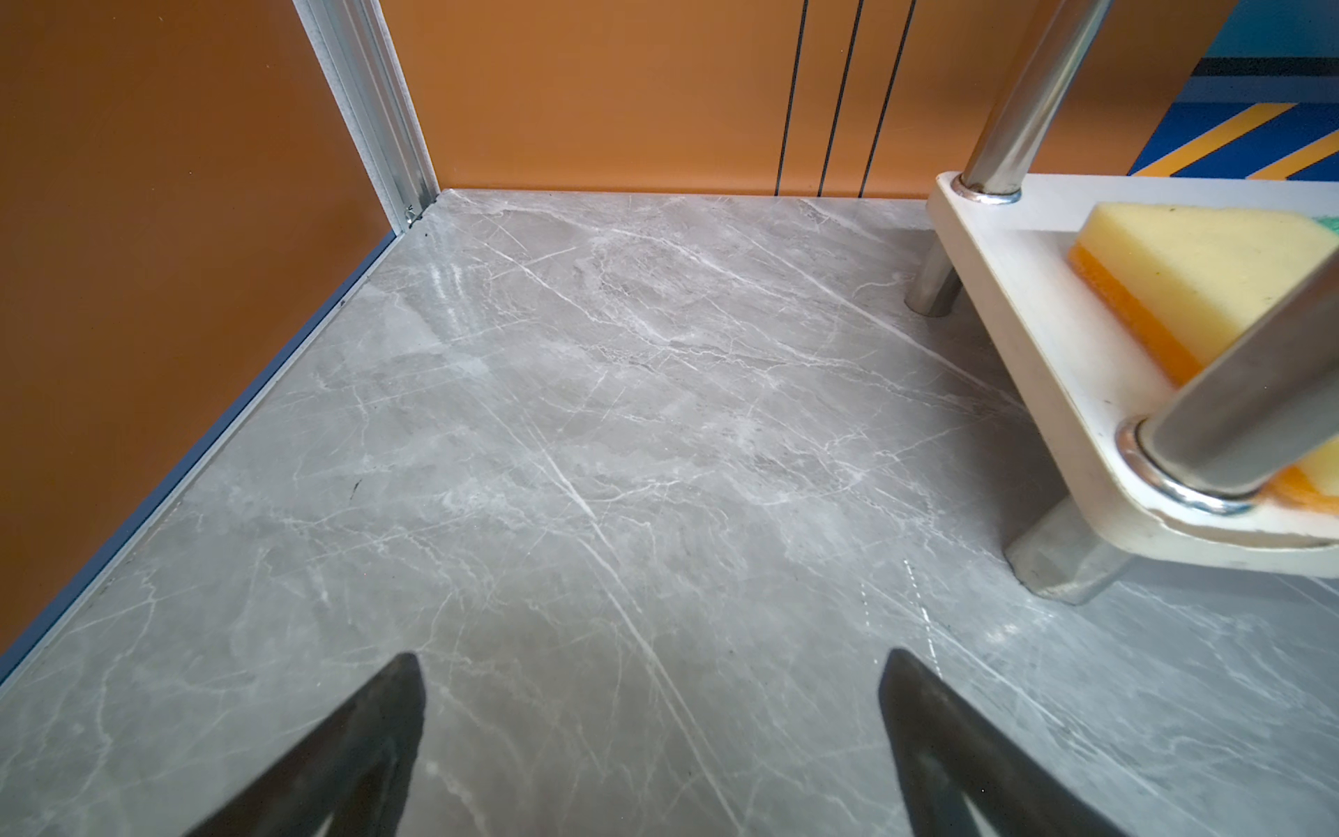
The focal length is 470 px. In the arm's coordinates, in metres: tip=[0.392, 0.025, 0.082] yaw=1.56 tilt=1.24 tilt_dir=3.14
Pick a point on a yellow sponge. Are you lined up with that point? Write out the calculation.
Yellow sponge: pixel (1188, 271)
Where the gripper would land if lowered vertically: (652, 759)
Offset right in the image ≈ 0.172 m
Offset up in the image ≈ 0.102 m
Image right, in the arm's axes = (cos(yaw), sin(yaw)) = (cos(1.56), sin(1.56)) = (0.011, 1.000)
Image up, in the arm's axes = (-sin(yaw), cos(yaw)) = (-1.000, 0.011)
Move = offset right × image right + offset up × image up = 0.172 × (0.011, 1.000) + 0.102 × (-1.000, 0.011) = (-0.100, 0.173) m
Target = tip + move = (0.392, 0.025) + (-0.100, 0.173) = (0.292, 0.198) m
Length of the move = √((-0.100)² + 0.173²) = 0.200 m
Lined up (within 0.02 m)? 0.200 ≥ 0.02, so no
